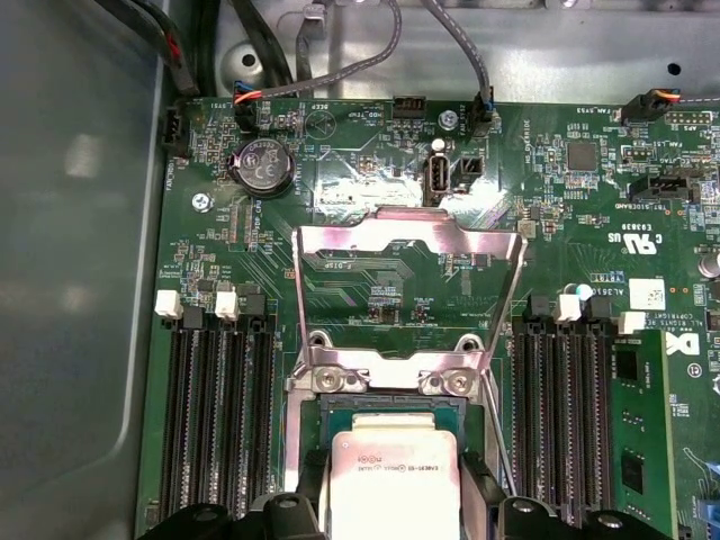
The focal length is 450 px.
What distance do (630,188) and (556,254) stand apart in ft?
0.128

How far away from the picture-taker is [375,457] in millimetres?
144

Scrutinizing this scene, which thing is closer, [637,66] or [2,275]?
[2,275]

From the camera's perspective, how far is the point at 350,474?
142 mm

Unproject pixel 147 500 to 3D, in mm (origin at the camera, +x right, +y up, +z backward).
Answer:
(-75, -80, -156)

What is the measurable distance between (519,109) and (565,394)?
0.109 metres

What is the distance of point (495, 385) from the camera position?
159 mm

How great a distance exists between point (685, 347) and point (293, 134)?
0.168 meters

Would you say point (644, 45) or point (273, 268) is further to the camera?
point (644, 45)

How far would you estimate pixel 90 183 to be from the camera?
133mm

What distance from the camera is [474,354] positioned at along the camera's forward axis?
6.28 inches

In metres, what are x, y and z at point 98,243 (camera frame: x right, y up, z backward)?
(-0.082, 0.010, -0.137)

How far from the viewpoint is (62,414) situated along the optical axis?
4.84 inches

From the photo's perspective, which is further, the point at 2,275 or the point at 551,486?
the point at 551,486

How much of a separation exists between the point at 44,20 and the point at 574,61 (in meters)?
0.192

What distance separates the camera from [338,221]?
0.170 meters

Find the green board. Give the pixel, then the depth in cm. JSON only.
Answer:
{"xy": [339, 169], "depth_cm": 17.3}

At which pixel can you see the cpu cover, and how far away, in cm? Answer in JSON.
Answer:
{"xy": [407, 235], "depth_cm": 11.4}

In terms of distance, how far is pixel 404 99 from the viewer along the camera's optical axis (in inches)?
6.73
